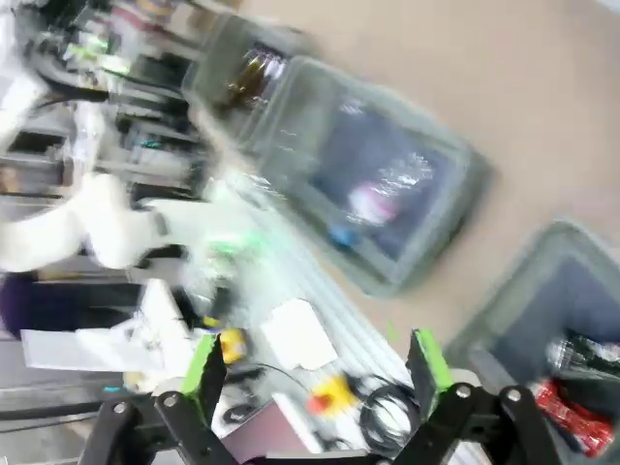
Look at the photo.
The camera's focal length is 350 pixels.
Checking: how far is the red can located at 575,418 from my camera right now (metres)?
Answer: 0.271 m
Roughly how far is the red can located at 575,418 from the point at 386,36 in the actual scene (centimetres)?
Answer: 59.4 cm
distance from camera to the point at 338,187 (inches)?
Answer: 21.7 in
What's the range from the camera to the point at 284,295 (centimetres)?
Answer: 83.2 cm
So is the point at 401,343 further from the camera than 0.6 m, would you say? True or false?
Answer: false
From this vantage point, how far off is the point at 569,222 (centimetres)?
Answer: 26.4 cm
